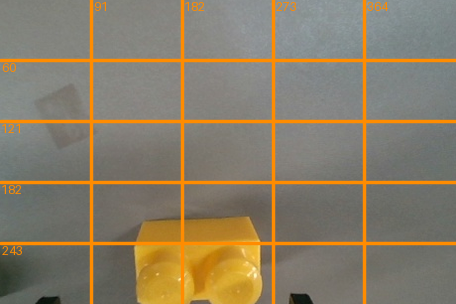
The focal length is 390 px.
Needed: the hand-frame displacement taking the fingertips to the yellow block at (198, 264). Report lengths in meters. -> 0.009m right, 0.007m up and 0.025m forward, relative to the hand.
